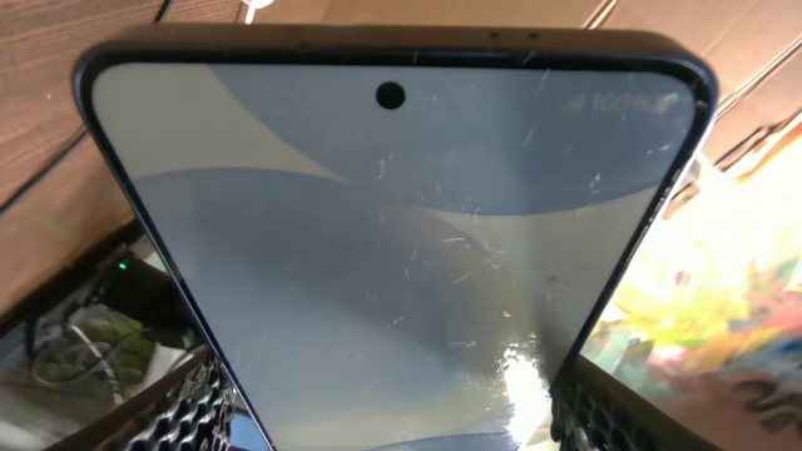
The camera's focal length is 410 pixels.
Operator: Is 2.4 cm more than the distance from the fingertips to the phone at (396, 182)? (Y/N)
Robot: N.
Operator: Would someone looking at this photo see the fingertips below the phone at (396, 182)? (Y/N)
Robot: Y.
